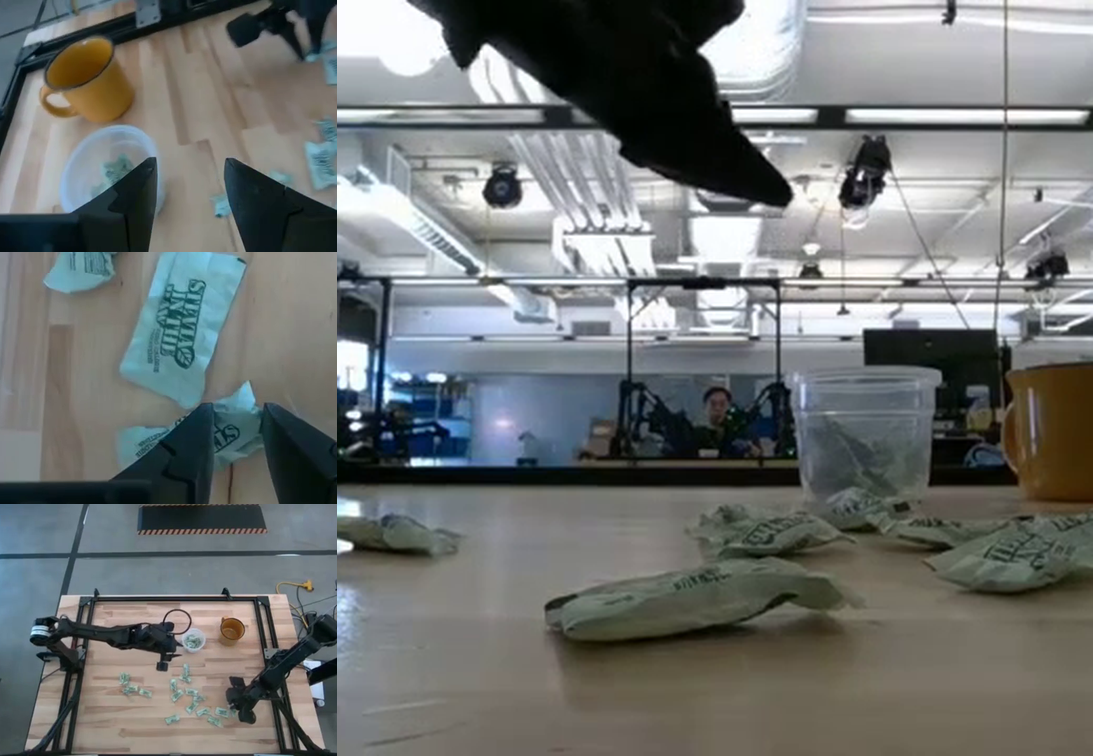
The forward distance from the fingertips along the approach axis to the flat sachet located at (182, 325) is 1.9 centimetres.
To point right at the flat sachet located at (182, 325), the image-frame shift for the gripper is up.
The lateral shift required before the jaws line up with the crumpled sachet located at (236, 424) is 0.4 centimetres left.
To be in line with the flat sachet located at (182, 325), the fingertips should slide 2.3 centimetres left.
